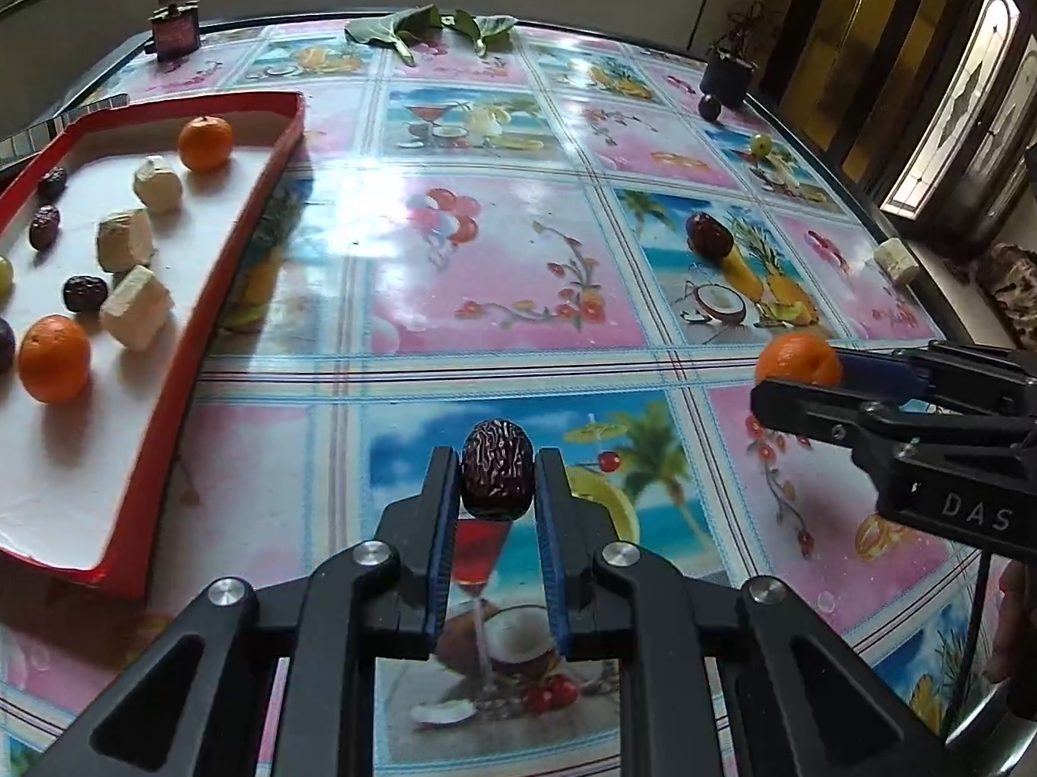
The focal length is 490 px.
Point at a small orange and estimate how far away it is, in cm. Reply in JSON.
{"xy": [206, 143], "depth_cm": 23.1}
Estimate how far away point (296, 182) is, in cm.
25.5
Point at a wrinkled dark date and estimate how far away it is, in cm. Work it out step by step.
Position in the image: (499, 469)
Opposite edges: (498, 420), (498, 520)
Size in pixels = 520 - 420 = 100 px
Physical size: about 2.6 cm
Depth = focal length * physical size / size in pixels = 490 * 2.6 / 100 = 12.7 cm
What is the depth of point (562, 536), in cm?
8.6
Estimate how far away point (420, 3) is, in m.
1.022
